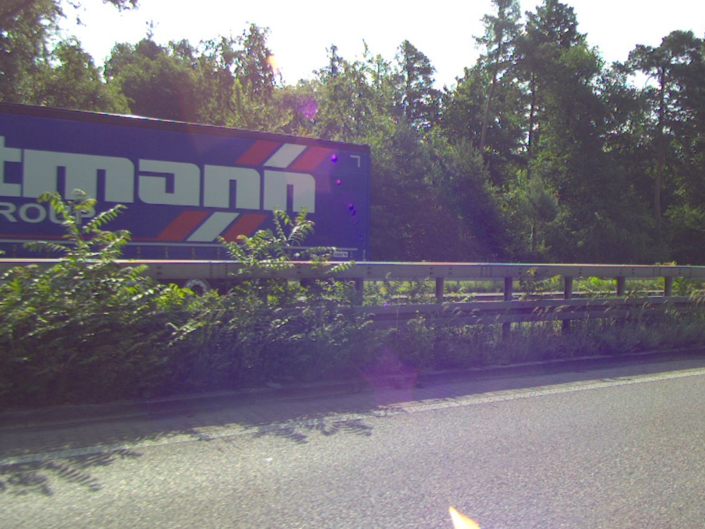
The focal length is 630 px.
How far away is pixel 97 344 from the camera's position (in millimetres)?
5994

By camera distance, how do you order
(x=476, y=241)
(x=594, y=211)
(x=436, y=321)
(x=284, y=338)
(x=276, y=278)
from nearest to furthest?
(x=284, y=338) < (x=276, y=278) < (x=436, y=321) < (x=476, y=241) < (x=594, y=211)

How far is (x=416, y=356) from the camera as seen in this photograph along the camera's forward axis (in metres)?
7.63

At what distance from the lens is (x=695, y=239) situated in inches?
2179

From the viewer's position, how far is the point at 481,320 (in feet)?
27.5

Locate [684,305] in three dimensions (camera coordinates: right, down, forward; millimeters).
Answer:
(5898, 708, 11061)

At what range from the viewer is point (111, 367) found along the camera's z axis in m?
5.96

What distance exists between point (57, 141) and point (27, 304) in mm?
7360

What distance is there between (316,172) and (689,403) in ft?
33.7

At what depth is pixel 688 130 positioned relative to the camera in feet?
179

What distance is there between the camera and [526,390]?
6.96 metres

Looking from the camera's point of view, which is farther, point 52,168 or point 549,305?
point 52,168

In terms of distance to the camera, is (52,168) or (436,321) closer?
(436,321)

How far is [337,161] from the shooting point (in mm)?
15342

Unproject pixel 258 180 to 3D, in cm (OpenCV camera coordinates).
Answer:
(-213, -183, 1432)

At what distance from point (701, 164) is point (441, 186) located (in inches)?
1102

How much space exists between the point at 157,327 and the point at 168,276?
680 millimetres

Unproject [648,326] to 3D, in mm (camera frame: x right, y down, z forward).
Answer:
(4762, 961, 10019)

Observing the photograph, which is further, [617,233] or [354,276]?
[617,233]

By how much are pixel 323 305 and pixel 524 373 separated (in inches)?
108

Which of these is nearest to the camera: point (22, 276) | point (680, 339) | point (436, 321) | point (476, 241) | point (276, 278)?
point (22, 276)

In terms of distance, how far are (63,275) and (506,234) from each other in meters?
36.7

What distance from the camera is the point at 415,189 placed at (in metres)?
16.5
